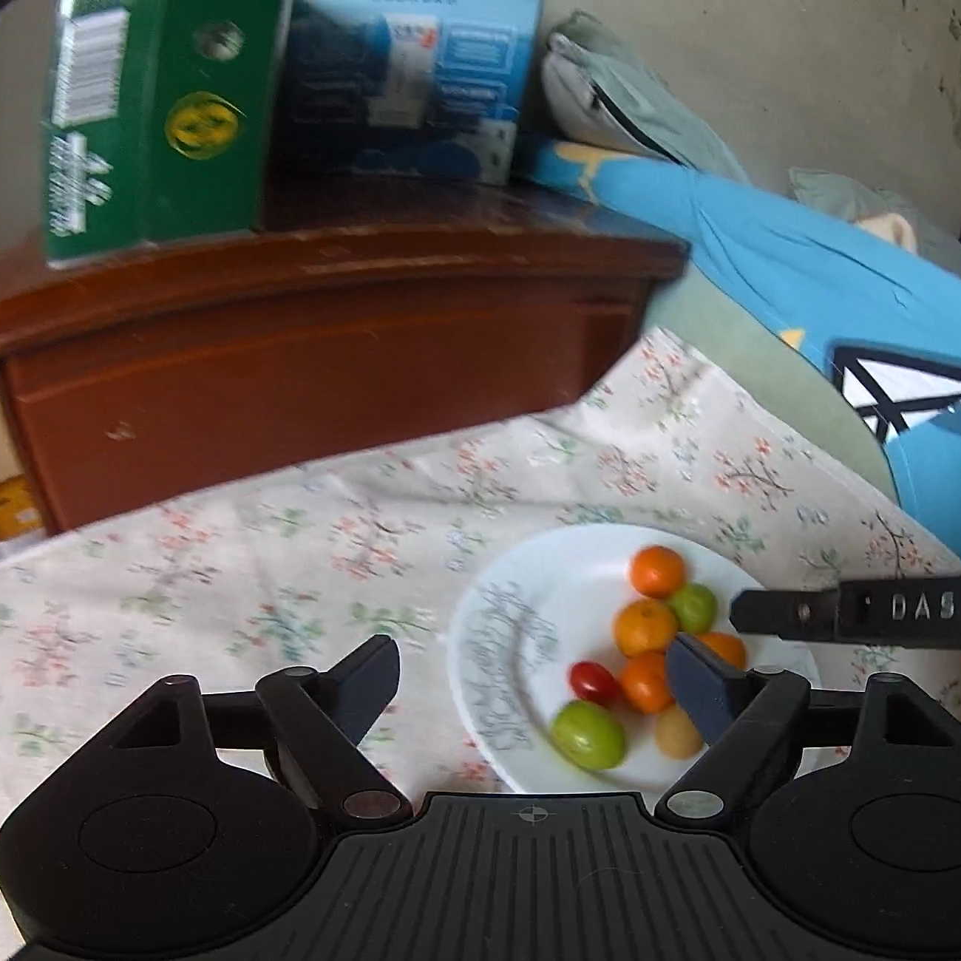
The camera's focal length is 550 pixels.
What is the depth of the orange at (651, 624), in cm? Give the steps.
Real size ≈ 3.3 cm
Endpoints: (613, 632), (676, 620)
Apparent size = sqrt((676 - 613)^2 + (632 - 620)^2) = 64 px
Distance from the camera = focal length * real size / apparent size = 550 * 3.3 / 64 = 28.4 cm
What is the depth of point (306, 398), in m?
0.306
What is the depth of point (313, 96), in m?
0.372
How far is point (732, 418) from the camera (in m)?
0.373
